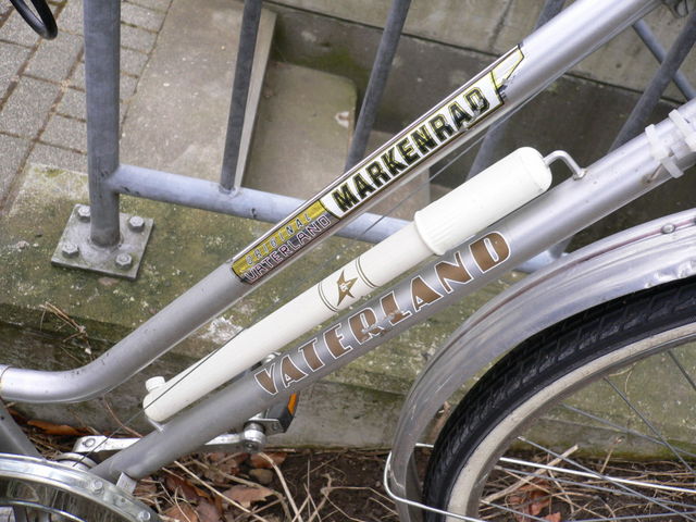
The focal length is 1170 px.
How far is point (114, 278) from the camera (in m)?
1.395
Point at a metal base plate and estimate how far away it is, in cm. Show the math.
Position in the image: (103, 257)
Edges: (56, 247), (146, 245)
Size in pixels = sqrt((146 - 56)**2 + (247 - 245)**2) = 90 px
Actual size ~ 10.8 cm
Distance from the camera = focal length * actual size / size in pixels = 1170 * 10.8 / 90 = 140.4 cm
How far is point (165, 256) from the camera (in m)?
1.421
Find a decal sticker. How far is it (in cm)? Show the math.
Position in the image: (380, 171)
Edges: (238, 275), (523, 58)
Size in pixels = sqrt((523 - 238)**2 + (275 - 58)**2) = 358 px
Actual size ~ 30.3 cm
Distance from the camera = focal length * actual size / size in pixels = 1170 * 30.3 / 358 = 99.0 cm
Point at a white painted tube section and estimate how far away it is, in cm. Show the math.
Position in the image: (365, 275)
Edges: (147, 412), (542, 161)
Size in pixels = sqrt((542 - 147)**2 + (412 - 161)**2) = 468 px
Actual size ~ 40.6 cm
Distance from the camera = focal length * actual size / size in pixels = 1170 * 40.6 / 468 = 101.5 cm
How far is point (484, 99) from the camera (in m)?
0.939
